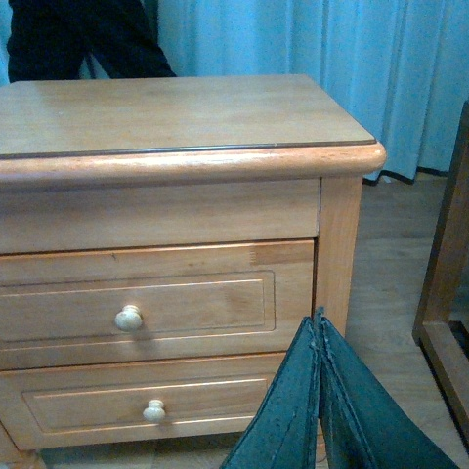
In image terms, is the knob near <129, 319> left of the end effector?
yes
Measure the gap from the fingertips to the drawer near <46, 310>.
369 mm
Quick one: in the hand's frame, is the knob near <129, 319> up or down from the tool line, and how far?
187 mm down
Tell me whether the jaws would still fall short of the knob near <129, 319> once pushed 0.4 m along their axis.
no
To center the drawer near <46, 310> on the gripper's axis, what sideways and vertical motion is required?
234 mm left, 182 mm down
